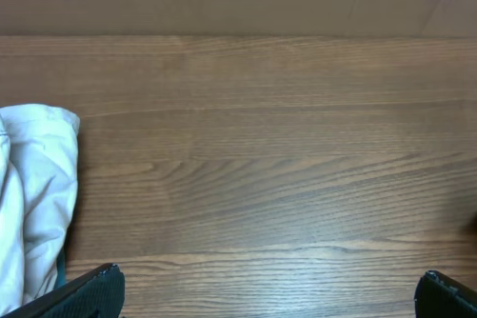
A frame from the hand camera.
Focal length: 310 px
> Sideways distance, fingertips to the white garment @ (20,136)? A rough figure will do.
Close to 28 cm to the left.
> Tell me how far into the scene the white garment @ (20,136) sits, measured from the camera. A rough figure will do.
Close to 34 cm.
